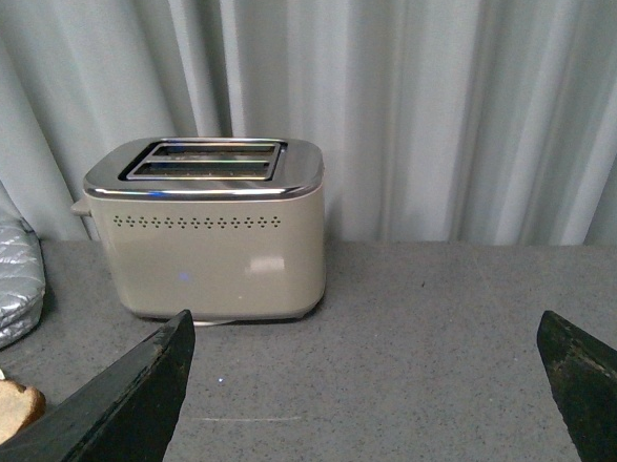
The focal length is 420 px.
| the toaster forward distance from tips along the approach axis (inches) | 11.3 |
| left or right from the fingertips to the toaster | left |
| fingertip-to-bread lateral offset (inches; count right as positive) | -11.3 |
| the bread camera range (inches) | 14.8 |
